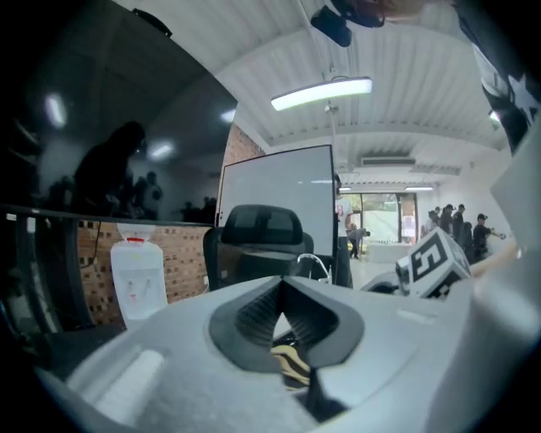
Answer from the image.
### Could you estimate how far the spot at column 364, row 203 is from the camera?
approximately 451.1 cm

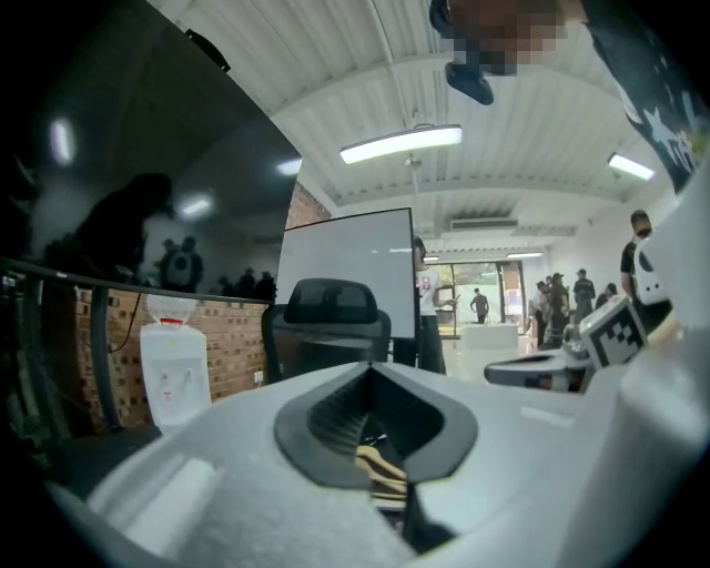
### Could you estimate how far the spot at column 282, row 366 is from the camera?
approximately 48.9 cm

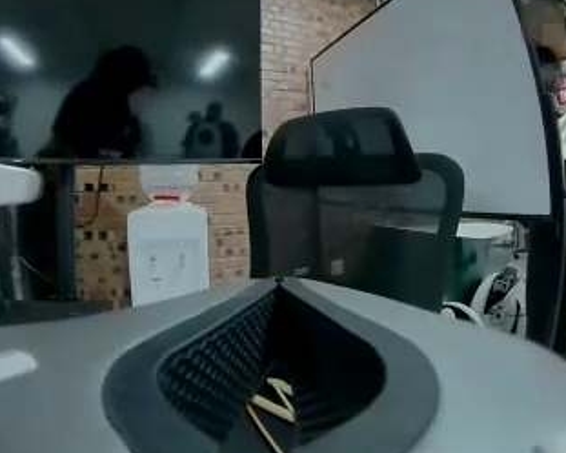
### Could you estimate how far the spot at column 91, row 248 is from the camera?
approximately 115.2 cm

